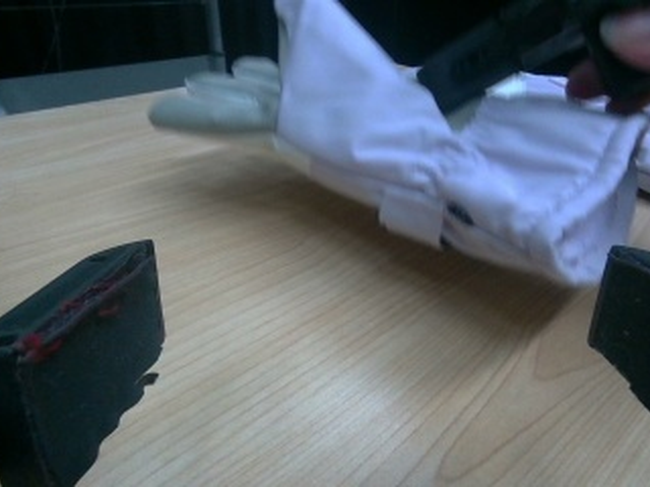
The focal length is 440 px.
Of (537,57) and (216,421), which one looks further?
(537,57)

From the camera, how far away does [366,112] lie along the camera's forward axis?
194 millimetres

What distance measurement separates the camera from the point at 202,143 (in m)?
0.36

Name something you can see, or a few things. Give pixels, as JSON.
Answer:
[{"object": "cuff", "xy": [555, 203]}]

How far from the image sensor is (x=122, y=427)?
14.6 cm

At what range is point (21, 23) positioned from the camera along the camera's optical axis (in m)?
1.17

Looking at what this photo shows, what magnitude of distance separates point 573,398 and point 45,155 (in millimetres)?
374

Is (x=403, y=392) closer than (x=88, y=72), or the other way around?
(x=403, y=392)

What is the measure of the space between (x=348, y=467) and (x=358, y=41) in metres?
0.18

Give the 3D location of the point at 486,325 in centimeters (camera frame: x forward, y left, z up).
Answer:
(18.7, -6.9, -3.5)

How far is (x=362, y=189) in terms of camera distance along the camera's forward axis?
0.20m

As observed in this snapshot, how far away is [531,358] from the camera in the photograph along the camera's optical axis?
0.563ft

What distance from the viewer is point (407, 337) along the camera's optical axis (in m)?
0.18

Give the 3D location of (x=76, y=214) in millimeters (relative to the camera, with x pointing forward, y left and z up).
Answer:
(263, 147, 17)

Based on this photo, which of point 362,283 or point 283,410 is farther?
point 362,283

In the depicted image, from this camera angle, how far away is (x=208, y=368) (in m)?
0.17

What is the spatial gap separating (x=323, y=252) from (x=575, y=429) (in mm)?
134

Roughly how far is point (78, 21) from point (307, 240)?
1.32 m
